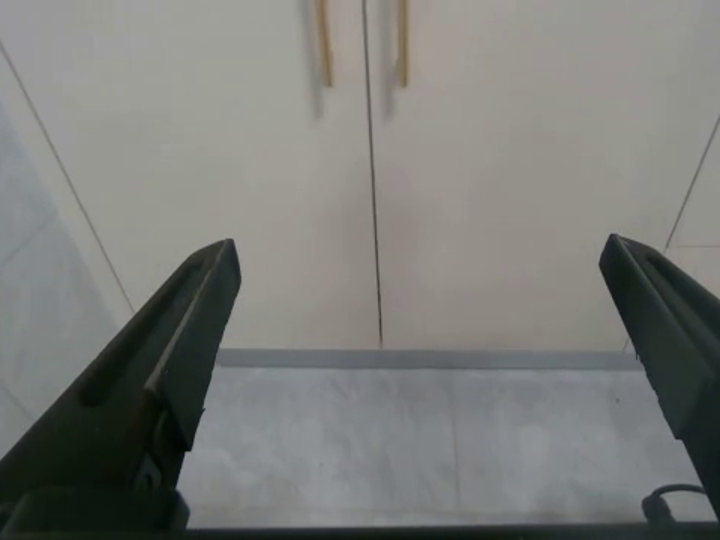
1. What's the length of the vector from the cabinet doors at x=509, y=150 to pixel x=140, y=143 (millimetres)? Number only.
450
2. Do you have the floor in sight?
yes
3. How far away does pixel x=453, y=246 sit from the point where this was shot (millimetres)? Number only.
677
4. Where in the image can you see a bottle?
bottle not visible
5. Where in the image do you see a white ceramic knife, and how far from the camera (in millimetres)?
not in frame
